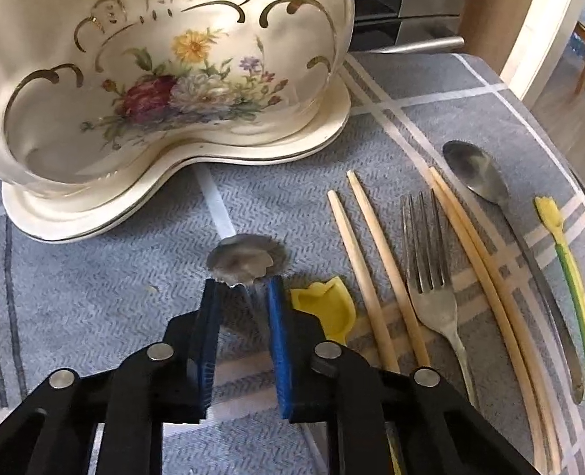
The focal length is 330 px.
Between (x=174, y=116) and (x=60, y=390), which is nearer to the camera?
(x=60, y=390)

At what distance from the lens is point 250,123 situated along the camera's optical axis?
12.0cm

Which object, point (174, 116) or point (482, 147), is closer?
point (174, 116)

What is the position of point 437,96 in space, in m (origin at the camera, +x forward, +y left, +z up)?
(0.201, -0.107, 0.097)

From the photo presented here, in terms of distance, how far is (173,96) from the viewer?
9.4 centimetres

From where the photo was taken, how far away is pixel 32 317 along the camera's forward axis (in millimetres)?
111

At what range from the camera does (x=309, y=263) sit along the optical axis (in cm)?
13.9

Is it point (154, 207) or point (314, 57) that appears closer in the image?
point (314, 57)

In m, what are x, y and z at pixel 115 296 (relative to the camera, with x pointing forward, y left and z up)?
(0.122, 0.074, -0.027)

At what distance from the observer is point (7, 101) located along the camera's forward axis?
0.05m

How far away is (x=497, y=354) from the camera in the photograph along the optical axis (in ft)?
0.41

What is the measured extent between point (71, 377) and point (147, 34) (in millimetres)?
94

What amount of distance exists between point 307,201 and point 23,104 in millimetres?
123

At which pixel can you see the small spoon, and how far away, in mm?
(246, 258), 136 mm

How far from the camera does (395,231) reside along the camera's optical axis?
5.88 inches

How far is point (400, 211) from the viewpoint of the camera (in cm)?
15.5

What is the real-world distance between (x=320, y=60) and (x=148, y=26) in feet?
0.19

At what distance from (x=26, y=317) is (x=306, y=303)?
12.8 cm
